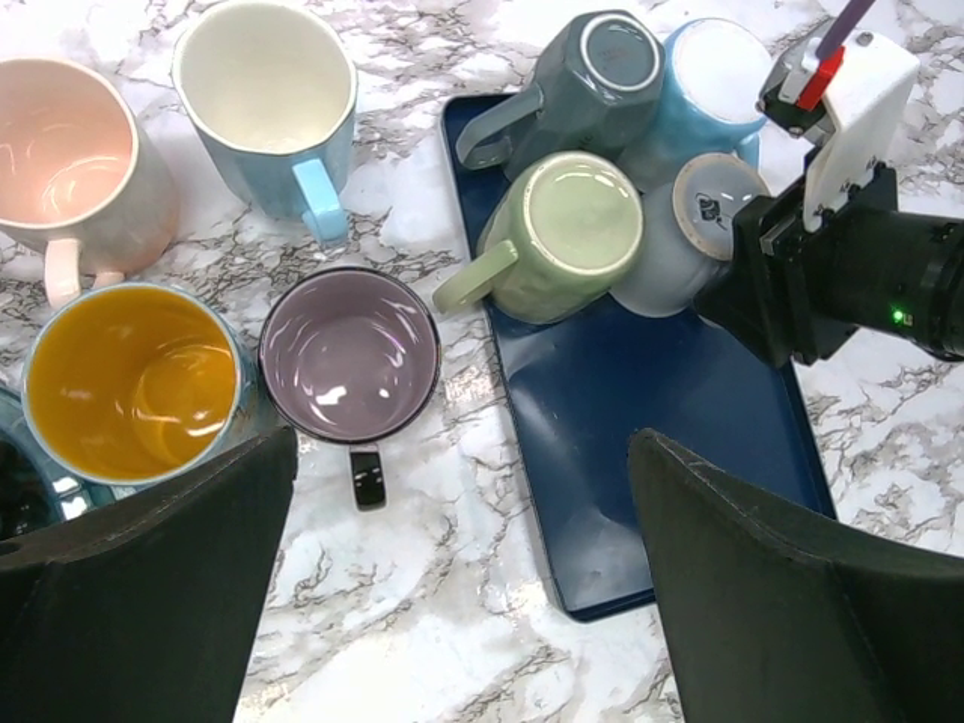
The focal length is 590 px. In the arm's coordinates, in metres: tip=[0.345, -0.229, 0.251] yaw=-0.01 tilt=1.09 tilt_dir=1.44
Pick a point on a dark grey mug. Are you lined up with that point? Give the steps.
Dark grey mug: at (580, 83)
Going straight down, the gripper lands at: (395, 471)
Error right in the picture ≈ 0.085 m
Error up in the picture ≈ 0.204 m
Picture right, in the arm's axes = (cos(yaw), sin(yaw)) = (cos(-0.01), sin(-0.01)) = (1.000, -0.010)
Picture up, in the arm's axes = (-sin(yaw), cos(yaw)) = (0.010, 1.000)
Move = error right * picture right + error up * picture up = 0.085 * (1.000, -0.010) + 0.204 * (0.010, 1.000) = (0.087, 0.203) m
Target = tip + move = (0.345, -0.229) + (0.087, 0.203) = (0.432, -0.026) m
Length of the move = sqrt(0.087^2 + 0.203^2) = 0.221 m
Lined up (within 0.02 m)? 0.221 >= 0.02, so no
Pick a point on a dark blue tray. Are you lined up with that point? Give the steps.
Dark blue tray: at (603, 430)
Going straight down, the gripper lands at: (395, 471)
Error right in the picture ≈ 0.139 m
Error up in the picture ≈ 0.028 m
Picture right, in the arm's axes = (cos(yaw), sin(yaw)) = (cos(-0.01), sin(-0.01)) = (1.000, -0.010)
Picture up, in the arm's axes = (-sin(yaw), cos(yaw)) = (0.010, 1.000)
Move = error right * picture right + error up * picture up = 0.139 * (1.000, -0.010) + 0.028 * (0.010, 1.000) = (0.139, 0.027) m
Target = tip + move = (0.345, -0.229) + (0.139, 0.027) = (0.484, -0.202) m
Length of the move = sqrt(0.139^2 + 0.027^2) = 0.142 m
Lined up (within 0.02 m)? 0.142 >= 0.02, so no
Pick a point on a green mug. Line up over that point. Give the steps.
Green mug: at (565, 234)
Going straight down, the gripper lands at: (395, 471)
Error right in the picture ≈ 0.082 m
Error up in the picture ≈ 0.126 m
Picture right, in the arm's axes = (cos(yaw), sin(yaw)) = (cos(-0.01), sin(-0.01)) = (1.000, -0.010)
Picture up, in the arm's axes = (-sin(yaw), cos(yaw)) = (0.010, 1.000)
Move = error right * picture right + error up * picture up = 0.082 * (1.000, -0.010) + 0.126 * (0.010, 1.000) = (0.083, 0.125) m
Target = tip + move = (0.345, -0.229) + (0.083, 0.125) = (0.428, -0.104) m
Length of the move = sqrt(0.083^2 + 0.125^2) = 0.150 m
Lined up already (within 0.02 m)? 0.150 >= 0.02, so no
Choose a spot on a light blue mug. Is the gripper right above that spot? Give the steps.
Light blue mug: at (708, 76)
Going straight down, the gripper lands at: (395, 471)
Error right in the picture ≈ 0.177 m
Error up in the picture ≈ 0.238 m
Picture right, in the arm's axes = (cos(yaw), sin(yaw)) = (cos(-0.01), sin(-0.01)) = (1.000, -0.010)
Picture up, in the arm's axes = (-sin(yaw), cos(yaw)) = (0.010, 1.000)
Move = error right * picture right + error up * picture up = 0.177 * (1.000, -0.010) + 0.238 * (0.010, 1.000) = (0.179, 0.236) m
Target = tip + move = (0.345, -0.229) + (0.179, 0.236) = (0.524, 0.007) m
Length of the move = sqrt(0.179^2 + 0.236^2) = 0.296 m
Lined up (within 0.02 m)? 0.296 >= 0.02, so no
